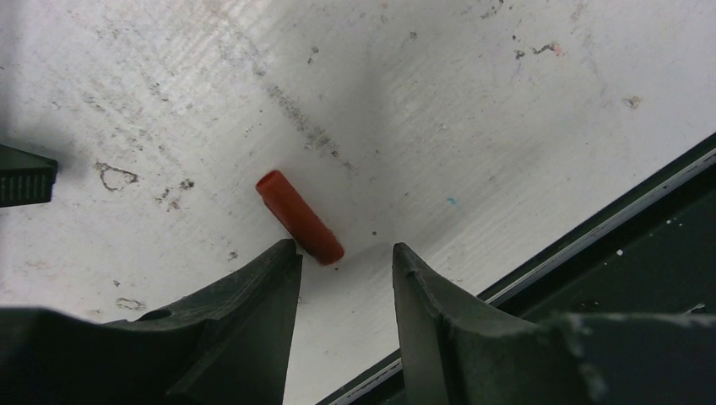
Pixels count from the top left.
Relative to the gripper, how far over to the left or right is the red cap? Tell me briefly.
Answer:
My estimate is 2.2 centimetres to the left.
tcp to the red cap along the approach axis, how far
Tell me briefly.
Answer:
I'd say 0.7 centimetres.
